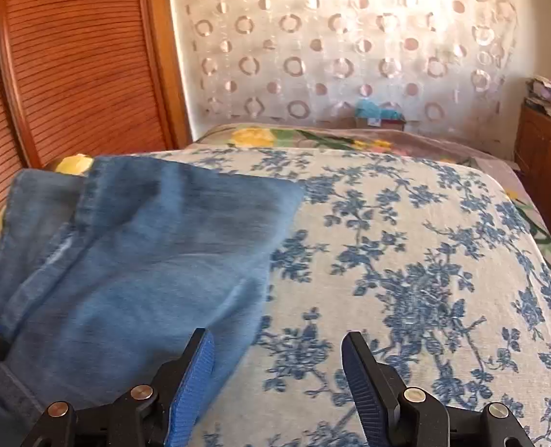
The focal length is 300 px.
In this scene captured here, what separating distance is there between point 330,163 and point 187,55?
2177 millimetres

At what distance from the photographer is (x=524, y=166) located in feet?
4.759

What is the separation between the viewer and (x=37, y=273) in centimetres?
17.5

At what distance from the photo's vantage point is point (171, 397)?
7.1 cm

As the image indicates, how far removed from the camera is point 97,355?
5.12 inches

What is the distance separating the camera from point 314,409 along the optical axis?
0.419 feet

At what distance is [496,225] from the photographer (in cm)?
23.9

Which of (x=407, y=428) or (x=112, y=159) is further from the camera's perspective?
(x=112, y=159)

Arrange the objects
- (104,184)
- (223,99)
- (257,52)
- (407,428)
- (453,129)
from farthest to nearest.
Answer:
(223,99)
(257,52)
(453,129)
(104,184)
(407,428)

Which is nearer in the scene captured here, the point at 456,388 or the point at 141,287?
the point at 456,388

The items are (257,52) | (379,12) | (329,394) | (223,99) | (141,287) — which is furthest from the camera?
(223,99)

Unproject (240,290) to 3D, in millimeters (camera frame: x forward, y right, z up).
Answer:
(179, -22, -41)

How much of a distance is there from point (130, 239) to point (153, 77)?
1256mm

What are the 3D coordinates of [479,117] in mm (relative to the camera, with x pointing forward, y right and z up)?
(1568, 1341, 752)

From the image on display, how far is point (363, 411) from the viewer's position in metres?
0.079

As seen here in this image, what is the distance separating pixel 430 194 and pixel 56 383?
35.9 centimetres

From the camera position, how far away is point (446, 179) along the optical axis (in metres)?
0.317

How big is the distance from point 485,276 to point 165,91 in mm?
1438

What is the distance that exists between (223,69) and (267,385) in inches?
88.96

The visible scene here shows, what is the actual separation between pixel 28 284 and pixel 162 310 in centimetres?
12.3

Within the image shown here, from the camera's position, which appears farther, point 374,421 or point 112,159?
point 112,159

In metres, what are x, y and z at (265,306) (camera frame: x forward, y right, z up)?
(0.189, -0.007, -0.054)

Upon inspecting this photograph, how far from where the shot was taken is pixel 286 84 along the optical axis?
1940 mm
